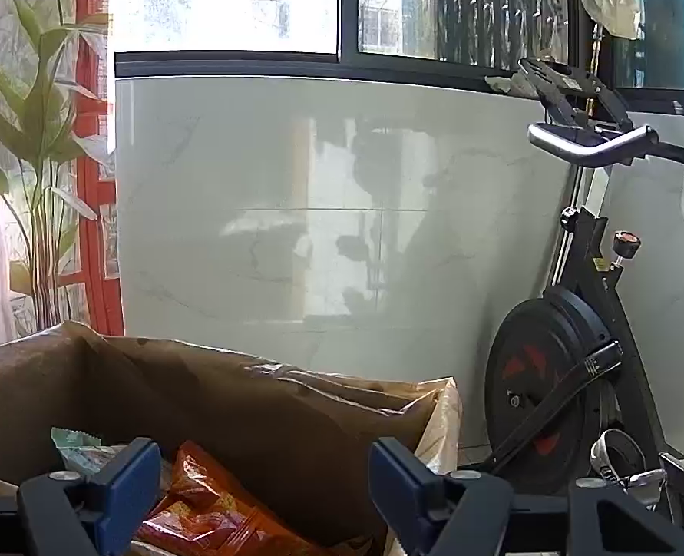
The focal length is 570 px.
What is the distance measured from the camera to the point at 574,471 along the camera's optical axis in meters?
1.065

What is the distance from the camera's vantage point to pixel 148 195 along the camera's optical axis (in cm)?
120.8

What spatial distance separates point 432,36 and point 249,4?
50.2 centimetres

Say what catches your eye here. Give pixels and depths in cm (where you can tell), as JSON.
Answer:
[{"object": "orange pack", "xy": [236, 527], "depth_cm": 28.8}, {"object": "pale green pack", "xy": [82, 451]}]

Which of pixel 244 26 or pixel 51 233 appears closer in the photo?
pixel 51 233

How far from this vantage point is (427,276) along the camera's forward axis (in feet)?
4.748

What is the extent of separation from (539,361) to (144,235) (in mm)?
921

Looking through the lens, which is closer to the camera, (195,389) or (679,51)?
(195,389)

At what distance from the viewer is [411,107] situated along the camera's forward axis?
1.331 m

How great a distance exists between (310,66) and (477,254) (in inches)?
24.93

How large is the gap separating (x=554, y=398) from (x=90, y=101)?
106.1 cm

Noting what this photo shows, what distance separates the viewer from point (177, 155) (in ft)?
3.959

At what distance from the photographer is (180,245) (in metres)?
1.261

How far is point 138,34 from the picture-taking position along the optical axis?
1256 mm

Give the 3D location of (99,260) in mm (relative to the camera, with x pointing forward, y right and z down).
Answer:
(1010, -453, -36)

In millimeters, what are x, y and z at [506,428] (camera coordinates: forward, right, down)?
(1303, 400, 353)

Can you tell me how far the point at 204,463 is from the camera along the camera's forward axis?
33.4 centimetres

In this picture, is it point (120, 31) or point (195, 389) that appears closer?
point (195, 389)
